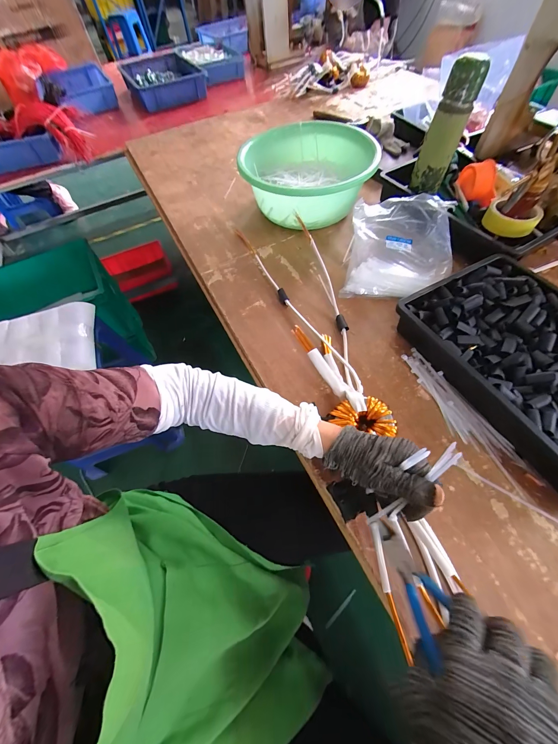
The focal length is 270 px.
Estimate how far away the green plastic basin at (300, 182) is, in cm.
64.8
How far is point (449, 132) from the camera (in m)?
0.50
